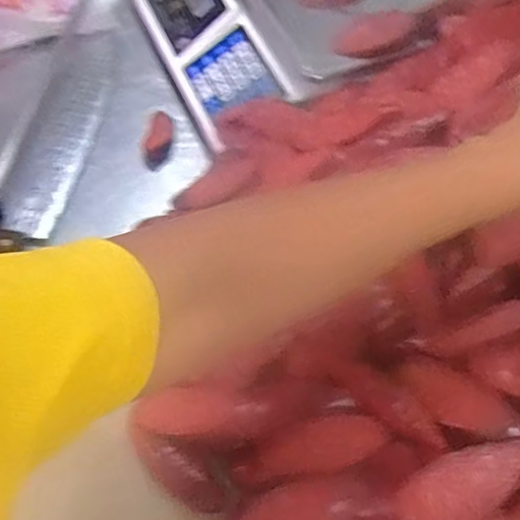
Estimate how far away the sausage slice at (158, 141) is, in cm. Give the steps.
Edges: (165, 112), (150, 170)
Actual size ≈ 6.2 cm
Size in the image = √((165 − 150)² + (170 − 112)²) = 60 px
Focal length ≈ 610 px
Distance = focal length × actual size / size in the image = 610 × 6.2 / 60 = 63.0 cm
